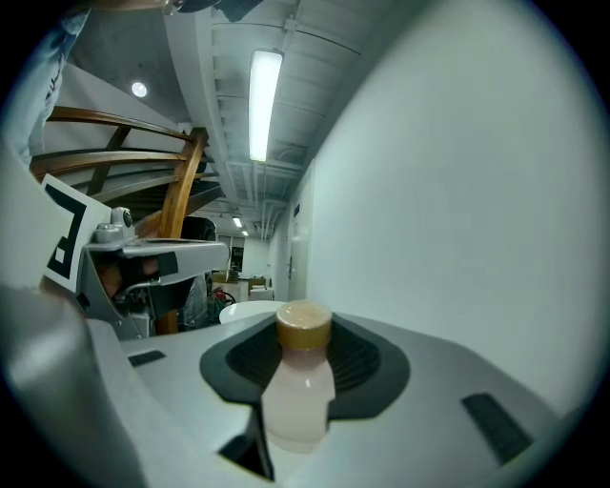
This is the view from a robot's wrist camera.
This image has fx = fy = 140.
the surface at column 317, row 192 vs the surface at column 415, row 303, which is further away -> surface at column 317, row 192
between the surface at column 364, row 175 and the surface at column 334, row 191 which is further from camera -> surface at column 334, row 191
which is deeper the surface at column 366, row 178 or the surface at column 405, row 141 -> surface at column 366, row 178
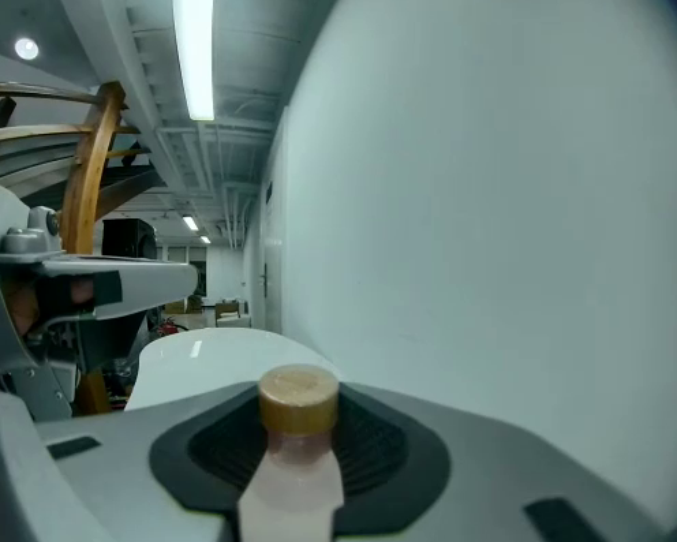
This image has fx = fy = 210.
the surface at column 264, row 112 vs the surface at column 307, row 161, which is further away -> surface at column 264, row 112
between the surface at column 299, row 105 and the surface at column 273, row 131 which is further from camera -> surface at column 273, row 131
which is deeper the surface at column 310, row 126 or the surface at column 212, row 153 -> surface at column 212, row 153
